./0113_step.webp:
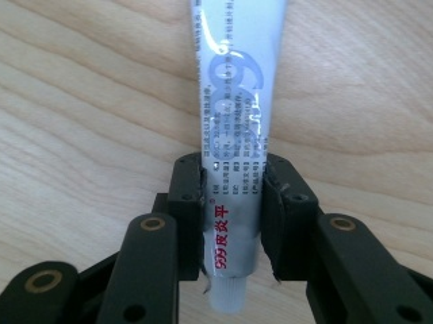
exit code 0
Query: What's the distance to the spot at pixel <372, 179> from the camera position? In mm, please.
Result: about 109 millimeters
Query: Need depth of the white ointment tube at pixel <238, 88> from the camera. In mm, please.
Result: about 73 millimeters
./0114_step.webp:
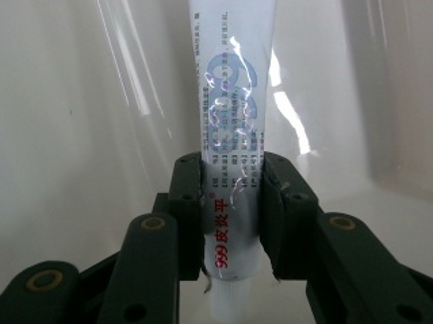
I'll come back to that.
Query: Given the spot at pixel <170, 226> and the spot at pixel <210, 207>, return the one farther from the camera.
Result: the spot at pixel <210, 207>
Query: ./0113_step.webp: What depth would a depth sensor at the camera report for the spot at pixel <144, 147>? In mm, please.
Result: about 103 millimeters
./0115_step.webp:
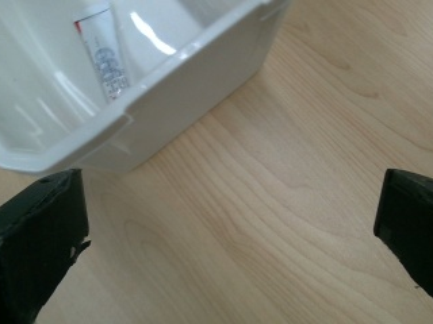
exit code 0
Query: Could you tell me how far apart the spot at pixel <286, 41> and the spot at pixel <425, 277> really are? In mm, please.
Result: about 223 millimeters
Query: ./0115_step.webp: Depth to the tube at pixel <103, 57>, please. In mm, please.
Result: about 247 millimeters
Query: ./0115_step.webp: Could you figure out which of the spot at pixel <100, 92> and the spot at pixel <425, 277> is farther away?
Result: the spot at pixel <100, 92>
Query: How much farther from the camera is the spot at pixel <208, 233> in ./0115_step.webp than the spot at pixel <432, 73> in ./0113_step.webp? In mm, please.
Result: 130 millimeters
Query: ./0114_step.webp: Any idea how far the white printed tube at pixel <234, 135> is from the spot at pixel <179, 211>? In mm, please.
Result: about 28 millimeters
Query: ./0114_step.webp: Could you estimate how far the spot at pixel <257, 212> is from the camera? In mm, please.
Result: about 96 millimeters
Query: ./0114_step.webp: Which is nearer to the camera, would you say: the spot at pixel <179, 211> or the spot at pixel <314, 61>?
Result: the spot at pixel <179, 211>
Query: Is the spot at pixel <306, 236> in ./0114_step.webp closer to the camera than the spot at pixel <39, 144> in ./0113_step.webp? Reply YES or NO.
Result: YES
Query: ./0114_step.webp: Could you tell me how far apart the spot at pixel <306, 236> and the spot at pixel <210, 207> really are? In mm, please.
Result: about 31 millimeters
